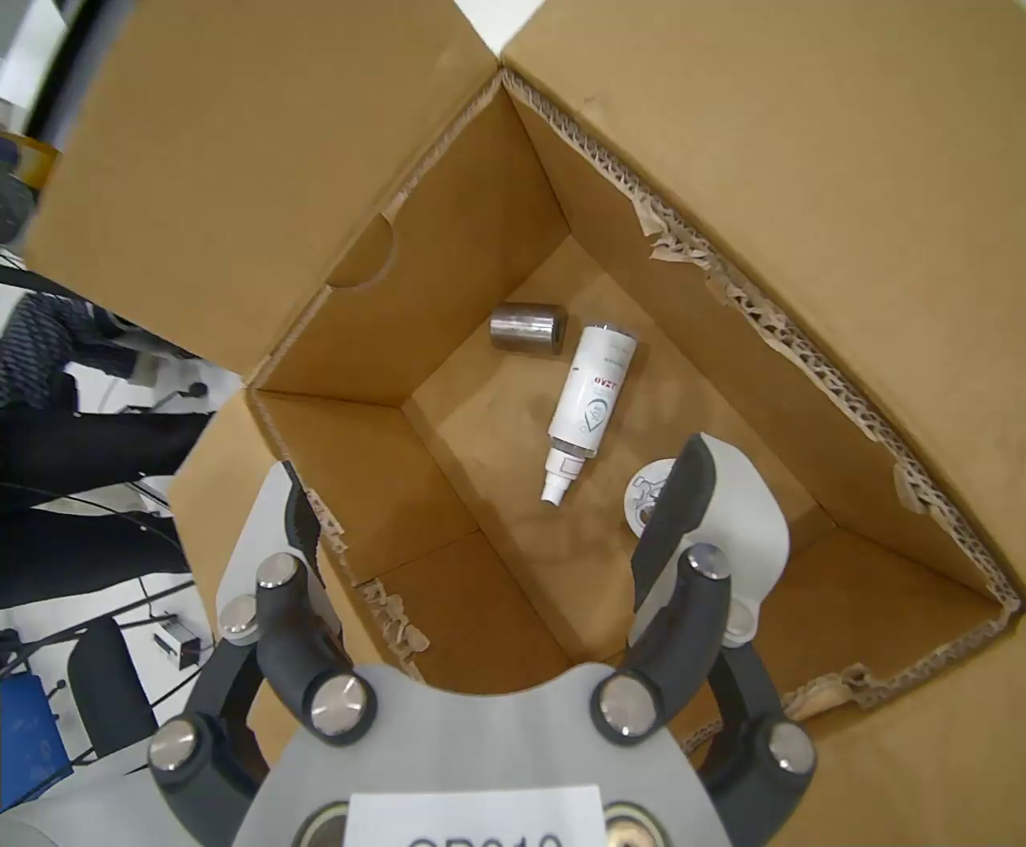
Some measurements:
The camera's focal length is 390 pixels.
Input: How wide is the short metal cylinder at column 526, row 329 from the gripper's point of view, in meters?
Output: About 0.038 m.
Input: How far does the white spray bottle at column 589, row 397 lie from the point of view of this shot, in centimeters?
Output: About 26.9 cm.
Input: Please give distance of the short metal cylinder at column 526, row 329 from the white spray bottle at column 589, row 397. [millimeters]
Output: About 76 mm.
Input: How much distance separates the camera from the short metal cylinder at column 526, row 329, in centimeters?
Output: About 30.0 cm.
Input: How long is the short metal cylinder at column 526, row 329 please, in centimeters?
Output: About 6.1 cm.
